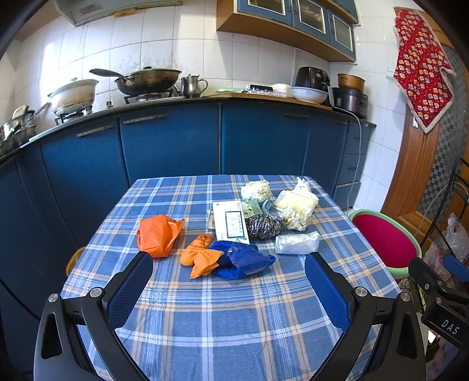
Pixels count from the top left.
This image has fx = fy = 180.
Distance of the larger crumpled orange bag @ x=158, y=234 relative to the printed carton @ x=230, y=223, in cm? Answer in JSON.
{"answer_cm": 11.8}
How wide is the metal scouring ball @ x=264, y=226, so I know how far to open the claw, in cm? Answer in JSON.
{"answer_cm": 4.1}
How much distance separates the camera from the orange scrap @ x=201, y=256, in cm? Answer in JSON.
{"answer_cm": 23.8}
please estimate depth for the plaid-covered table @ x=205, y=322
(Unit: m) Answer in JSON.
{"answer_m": 0.180}
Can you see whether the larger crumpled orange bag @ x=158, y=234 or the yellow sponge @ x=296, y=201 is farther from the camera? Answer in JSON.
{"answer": "yellow sponge"}
